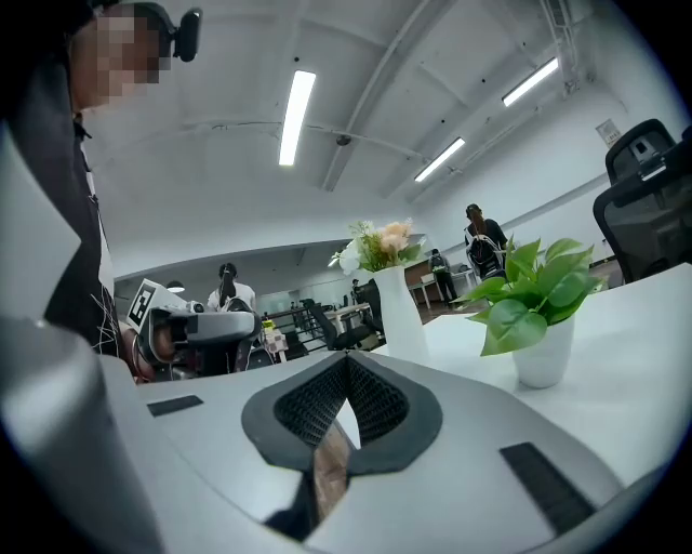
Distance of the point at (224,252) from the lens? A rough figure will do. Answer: 2.5 m
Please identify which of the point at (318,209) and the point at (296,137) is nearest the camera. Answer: the point at (296,137)
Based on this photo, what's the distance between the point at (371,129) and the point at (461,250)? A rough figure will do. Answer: 3.9 m
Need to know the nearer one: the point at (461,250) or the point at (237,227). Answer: the point at (237,227)
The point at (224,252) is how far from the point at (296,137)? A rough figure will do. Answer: 2.3 m
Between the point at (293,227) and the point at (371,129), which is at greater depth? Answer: the point at (293,227)
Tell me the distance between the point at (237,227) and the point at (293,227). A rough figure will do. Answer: 1.1 m
